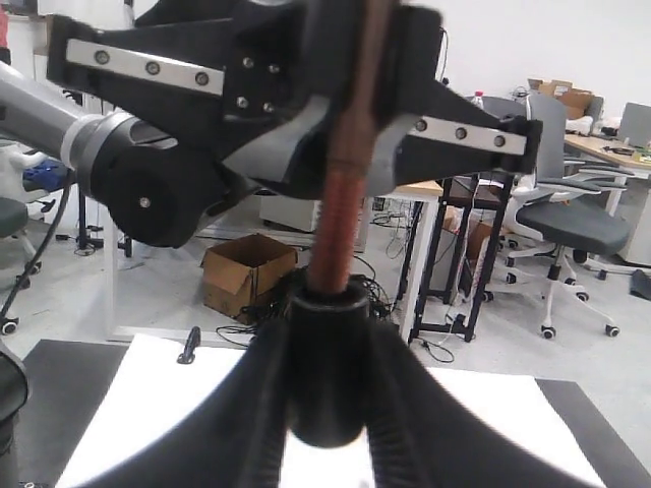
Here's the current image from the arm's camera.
> closer one? the spot at pixel <620, 98> / the copper-coloured bolt at <350, 154>
the copper-coloured bolt at <350, 154>
> closer one? the spot at pixel <24, 31> / the spot at pixel <238, 300>
the spot at pixel <238, 300>
> closer one? the spot at pixel <577, 303> / the spot at pixel <141, 66>
the spot at pixel <141, 66>
> I'd like the distance from the camera to the spot at pixel <565, 272>.
283 centimeters
> Would you say the spot at pixel <633, 337> lies more than 100 centimeters from where the camera is? Yes or no?
yes
> What's the distance between the copper-coloured bolt at <350, 154> and the spot at pixel <238, 300>?
206 centimeters
